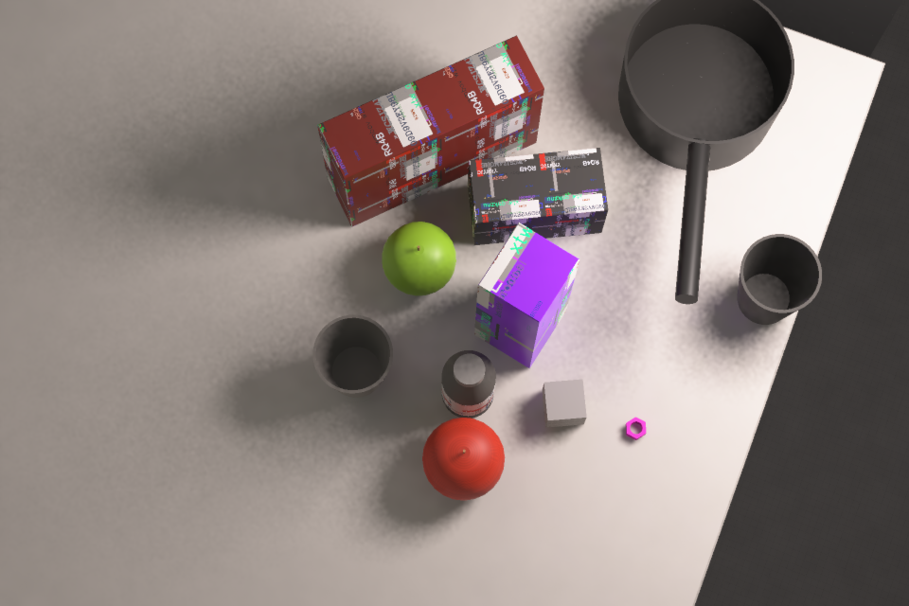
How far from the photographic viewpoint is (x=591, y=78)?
1.998 metres

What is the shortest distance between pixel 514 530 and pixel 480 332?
7.83 inches

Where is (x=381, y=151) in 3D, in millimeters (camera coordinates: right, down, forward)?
(-69, -143, 1806)

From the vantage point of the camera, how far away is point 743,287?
1842 mm

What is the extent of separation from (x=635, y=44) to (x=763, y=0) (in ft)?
1.379

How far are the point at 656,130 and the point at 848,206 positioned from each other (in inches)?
34.26

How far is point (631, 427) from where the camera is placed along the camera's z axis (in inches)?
75.12

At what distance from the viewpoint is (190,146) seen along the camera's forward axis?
1977 mm

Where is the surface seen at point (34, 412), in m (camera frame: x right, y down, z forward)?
(-0.420, 0.109, 1.908)

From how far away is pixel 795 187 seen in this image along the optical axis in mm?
1970

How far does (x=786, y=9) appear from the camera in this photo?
2336mm

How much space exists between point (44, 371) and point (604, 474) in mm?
571

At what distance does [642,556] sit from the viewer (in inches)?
73.89

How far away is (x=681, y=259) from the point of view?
1832 mm

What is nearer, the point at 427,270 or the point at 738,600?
the point at 427,270

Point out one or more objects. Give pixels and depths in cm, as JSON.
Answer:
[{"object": "box", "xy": [537, 195], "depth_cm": 188.1}]

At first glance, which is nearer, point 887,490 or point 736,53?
point 736,53
